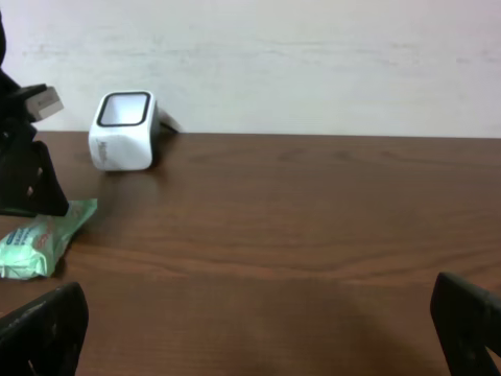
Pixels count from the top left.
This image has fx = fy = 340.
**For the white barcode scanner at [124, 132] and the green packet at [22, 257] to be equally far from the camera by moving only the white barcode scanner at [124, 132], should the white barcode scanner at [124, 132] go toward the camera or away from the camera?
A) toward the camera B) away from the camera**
A

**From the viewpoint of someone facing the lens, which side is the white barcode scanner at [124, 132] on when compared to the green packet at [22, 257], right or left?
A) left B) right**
A

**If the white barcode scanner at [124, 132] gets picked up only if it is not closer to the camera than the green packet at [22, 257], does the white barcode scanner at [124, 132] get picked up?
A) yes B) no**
A

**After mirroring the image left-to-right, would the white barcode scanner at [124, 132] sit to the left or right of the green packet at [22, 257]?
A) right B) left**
B

